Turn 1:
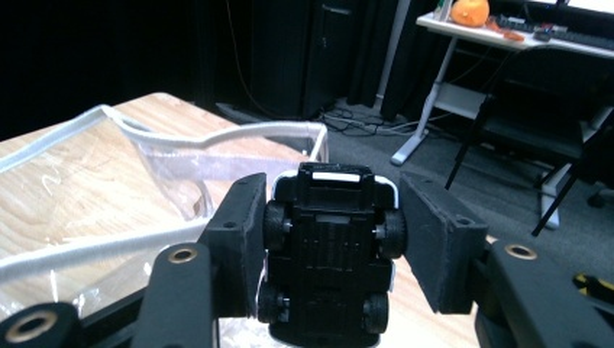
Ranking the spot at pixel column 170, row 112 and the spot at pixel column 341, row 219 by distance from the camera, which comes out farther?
The spot at pixel column 170, row 112.
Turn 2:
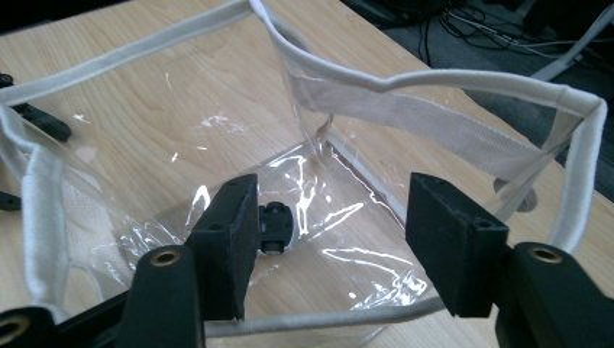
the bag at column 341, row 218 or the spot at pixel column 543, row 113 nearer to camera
The bag at column 341, row 218.
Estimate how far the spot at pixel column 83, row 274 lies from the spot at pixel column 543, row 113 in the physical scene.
168.6 centimeters.
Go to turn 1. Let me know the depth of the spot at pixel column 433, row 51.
186.9 centimeters.
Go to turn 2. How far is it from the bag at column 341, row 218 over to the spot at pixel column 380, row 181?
6.2 centimeters.
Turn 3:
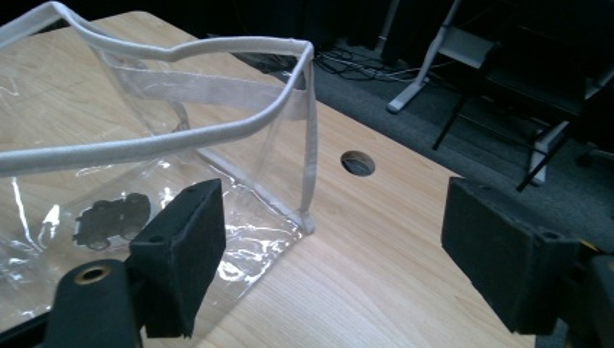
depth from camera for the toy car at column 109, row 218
27.1 centimeters.
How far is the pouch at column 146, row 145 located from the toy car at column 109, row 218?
19.1 centimeters.
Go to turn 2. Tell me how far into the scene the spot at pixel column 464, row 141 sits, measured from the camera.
19.2 centimeters.
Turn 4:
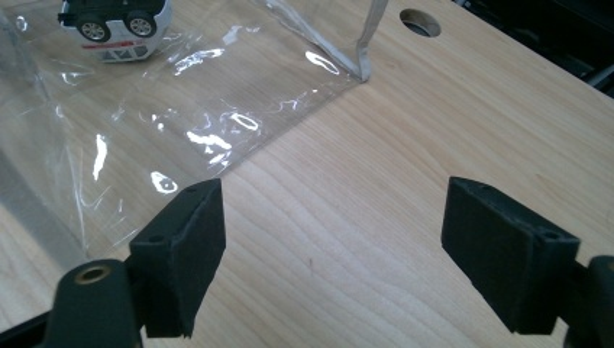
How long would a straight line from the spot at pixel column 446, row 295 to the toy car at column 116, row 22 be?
25.9 centimeters.
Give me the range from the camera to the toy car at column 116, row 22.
18.8 centimeters.
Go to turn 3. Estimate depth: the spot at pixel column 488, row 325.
30.7 centimeters.
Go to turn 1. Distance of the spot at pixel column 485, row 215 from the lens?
146.9 centimeters.
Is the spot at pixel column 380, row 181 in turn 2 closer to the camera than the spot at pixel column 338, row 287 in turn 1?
No.
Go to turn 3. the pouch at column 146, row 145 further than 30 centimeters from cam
No.
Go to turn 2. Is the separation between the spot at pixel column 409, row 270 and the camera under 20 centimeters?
No.
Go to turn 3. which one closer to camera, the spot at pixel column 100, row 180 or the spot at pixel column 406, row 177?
The spot at pixel column 100, row 180.
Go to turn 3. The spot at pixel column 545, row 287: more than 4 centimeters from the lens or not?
Yes.
